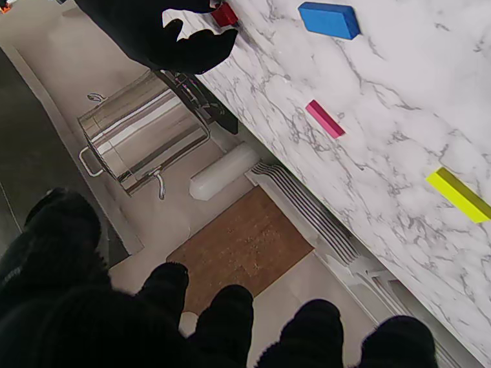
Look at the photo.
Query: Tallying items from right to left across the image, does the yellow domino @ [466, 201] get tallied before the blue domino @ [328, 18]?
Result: yes
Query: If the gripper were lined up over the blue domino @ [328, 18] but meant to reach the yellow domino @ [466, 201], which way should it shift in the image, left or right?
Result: right
